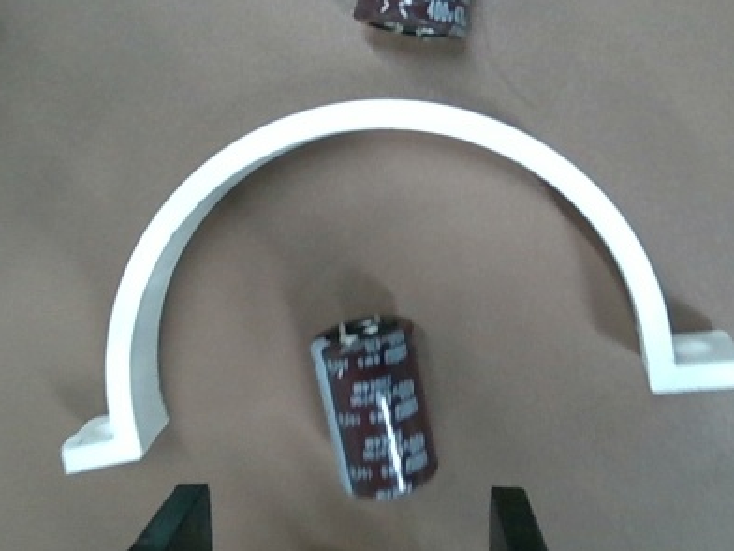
In this image, the depth of the capacitor at [373, 409] is roughly 202mm.
Checking pixel [150, 454] against the white clamp at [392, 117], the farther from the camera turns out to be pixel [150, 454].
The depth of pixel [246, 122] is 215mm.
A straight line from the white clamp at [392, 117] to the capacitor at [373, 409] would be 80mm long.
